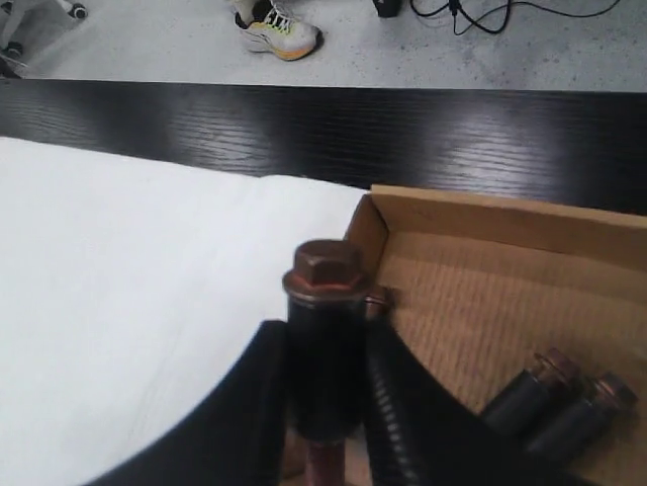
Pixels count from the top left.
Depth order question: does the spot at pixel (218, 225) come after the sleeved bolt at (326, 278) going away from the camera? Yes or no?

Yes

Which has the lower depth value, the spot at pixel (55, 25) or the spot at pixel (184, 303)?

The spot at pixel (184, 303)

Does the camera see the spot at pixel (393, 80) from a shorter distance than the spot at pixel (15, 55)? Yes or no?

Yes

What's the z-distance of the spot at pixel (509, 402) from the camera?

8 inches

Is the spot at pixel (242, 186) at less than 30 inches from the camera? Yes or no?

Yes

